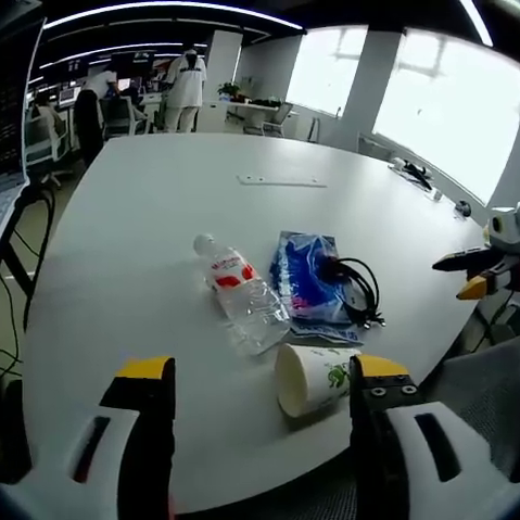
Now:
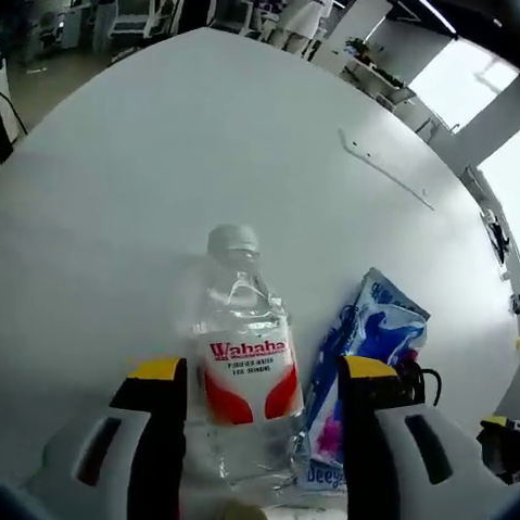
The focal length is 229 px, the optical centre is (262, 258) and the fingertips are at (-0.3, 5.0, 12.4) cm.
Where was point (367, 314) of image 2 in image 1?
[283, 246]
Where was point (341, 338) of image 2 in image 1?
[278, 266]
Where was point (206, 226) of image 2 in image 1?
[185, 247]
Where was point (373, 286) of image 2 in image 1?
[286, 238]
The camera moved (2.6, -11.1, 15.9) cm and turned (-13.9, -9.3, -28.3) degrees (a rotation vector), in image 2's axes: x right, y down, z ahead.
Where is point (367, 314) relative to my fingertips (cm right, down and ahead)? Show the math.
Match in image 1: (283, 246)
Lens distortion: large, but it has little effect on this depth
Without the rotation = (283, 246) rotated by (13.9, 9.3, 28.3) degrees = (339, 211)
Parallax in y = 211 − 314 = -103 px
Pixels from centre = 211 − 258 = -47 px
Depth = (focal length × move down − pixels from centre × move ahead) / parallax = (229 × (-11.1) − (-47) × 15.9) / (-103) = (-2541.9 − (-747.3)) / (-103) = -1794.6 / (-103) = 17.4 cm
Right of the camera ≈ 8.8 cm
Down from the camera ≈ 4.6 cm
Offset = (right, down, depth) − fingertips = (8.8, 4.6, 17.4) − (-0.3, 5.0, 12.4) = (9.1, -0.4, 5.0) cm
Would closing now pinch that exact spot? no
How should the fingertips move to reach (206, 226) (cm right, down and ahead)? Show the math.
Match in image 1: (185, 247)
Lens distortion: small
Without the rotation = (185, 247) rotated by (13.9, 9.3, 28.3) degrees = (248, 165)
Parallax in y = 165 − 226 = -61 px
Pixels from centre = 165 − 258 = -93 px
Depth = (focal length × move down − pixels from centre × move ahead) / parallax = (229 × (-11.1) − (-93) × 15.9) / (-61) = (-2541.9 − (-1478.7)) / (-61) = -1063.2 / (-61) = 17.4 cm
Right of the camera ≈ -4.4 cm
Down from the camera ≈ -2.5 cm
Offset = (right, down, depth) − fingertips = (-4.4, -2.5, 17.4) − (-0.3, 5.0, 12.4) = (-4.1, -7.5, 5.0) cm
Would closing now pinch that exact spot? no
